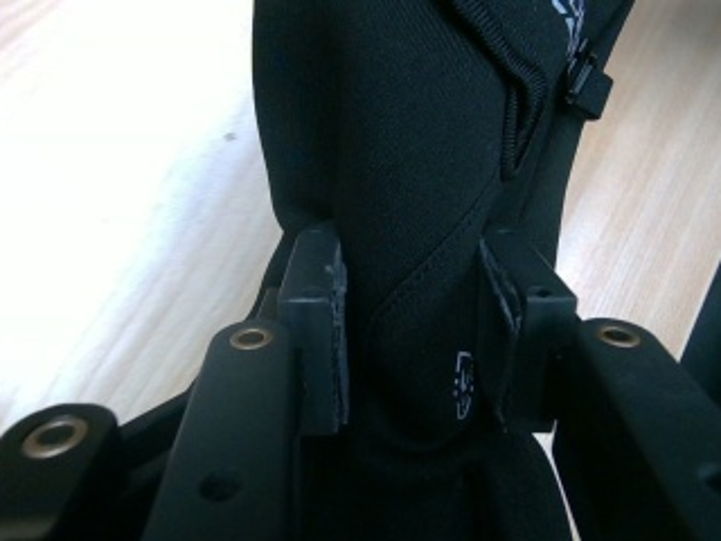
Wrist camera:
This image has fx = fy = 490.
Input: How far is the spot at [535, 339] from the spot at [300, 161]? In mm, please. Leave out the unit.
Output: 58
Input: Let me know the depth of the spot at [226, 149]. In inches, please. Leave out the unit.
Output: 8.5
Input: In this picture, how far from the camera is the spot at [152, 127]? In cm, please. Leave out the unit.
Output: 21.4
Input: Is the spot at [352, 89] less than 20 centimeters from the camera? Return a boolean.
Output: true
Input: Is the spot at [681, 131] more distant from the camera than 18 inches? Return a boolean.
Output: false
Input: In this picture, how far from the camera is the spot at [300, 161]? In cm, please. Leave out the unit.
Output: 10.2
